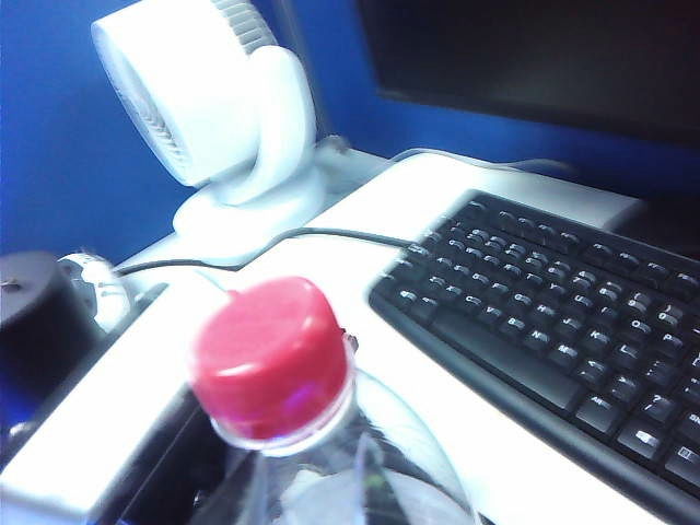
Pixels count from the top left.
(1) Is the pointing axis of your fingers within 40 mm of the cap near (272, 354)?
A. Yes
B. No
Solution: A. Yes
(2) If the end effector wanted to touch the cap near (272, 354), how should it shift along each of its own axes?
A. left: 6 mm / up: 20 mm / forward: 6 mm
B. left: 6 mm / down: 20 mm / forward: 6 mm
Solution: A. left: 6 mm / up: 20 mm / forward: 6 mm
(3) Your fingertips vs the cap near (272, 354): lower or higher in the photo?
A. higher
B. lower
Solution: B. lower
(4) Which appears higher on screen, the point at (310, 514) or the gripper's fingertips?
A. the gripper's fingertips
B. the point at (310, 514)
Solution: A. the gripper's fingertips
